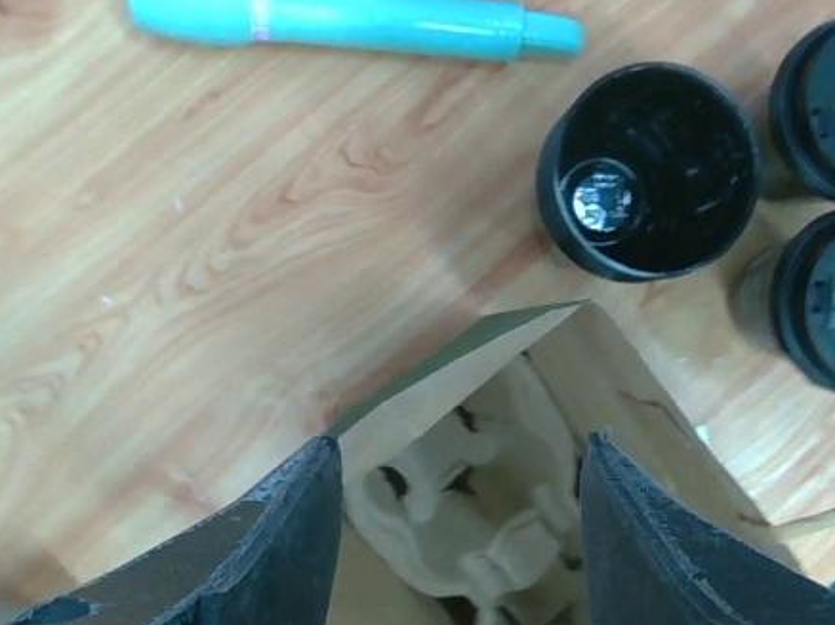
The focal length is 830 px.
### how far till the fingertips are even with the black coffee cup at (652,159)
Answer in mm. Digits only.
251

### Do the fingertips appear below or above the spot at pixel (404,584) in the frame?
above

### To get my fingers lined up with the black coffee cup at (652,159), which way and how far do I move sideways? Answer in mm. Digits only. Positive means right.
92

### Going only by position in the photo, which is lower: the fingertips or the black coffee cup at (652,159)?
the fingertips

